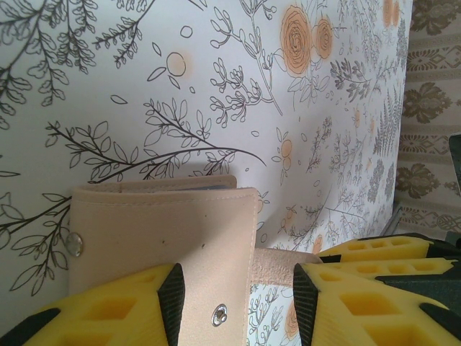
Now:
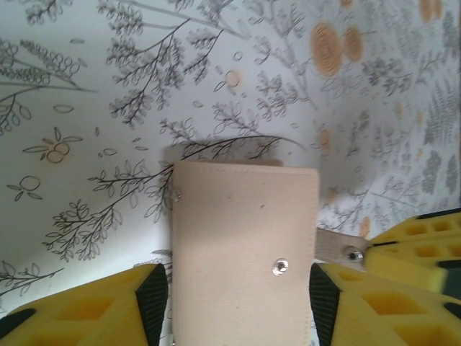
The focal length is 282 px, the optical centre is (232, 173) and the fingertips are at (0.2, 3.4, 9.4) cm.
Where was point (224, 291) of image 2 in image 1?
out of view
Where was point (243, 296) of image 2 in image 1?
out of view
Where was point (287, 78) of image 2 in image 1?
[250, 72]
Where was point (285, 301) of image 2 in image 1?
out of view
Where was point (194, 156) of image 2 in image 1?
[109, 180]
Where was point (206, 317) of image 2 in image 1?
out of view
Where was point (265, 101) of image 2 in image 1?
[221, 101]
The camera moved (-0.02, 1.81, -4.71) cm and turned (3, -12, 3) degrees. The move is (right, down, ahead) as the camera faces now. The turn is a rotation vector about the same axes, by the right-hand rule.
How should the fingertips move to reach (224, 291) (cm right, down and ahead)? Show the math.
Match in image 1: out of view, so can't triangulate
Depth: about 13.2 cm
Right of the camera = (x - centre x) * depth / focal length = (224 - 232) * 13.2 / 282 = -0.4 cm
Down from the camera = (y - centre y) * depth / focal length = (291 - 173) * 13.2 / 282 = 5.5 cm
Offset = (right, down, depth) - fingertips = (-0.4, 5.5, 13.2) - (0.2, 3.4, 9.4) = (-0.6, 2.1, 3.8) cm
Would the fingertips close on that exact spot? no
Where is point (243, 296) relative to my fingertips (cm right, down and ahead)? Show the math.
Match in image 1: out of view, so can't triangulate
Depth: about 13.6 cm
Right of the camera = (x - centre x) * depth / focal length = (243 - 232) * 13.6 / 282 = 0.5 cm
Down from the camera = (y - centre y) * depth / focal length = (296 - 173) * 13.6 / 282 = 5.9 cm
Offset = (right, down, depth) - fingertips = (0.5, 5.9, 13.6) - (0.2, 3.4, 9.4) = (0.3, 2.5, 4.2) cm
Would the fingertips close on that exact spot? no
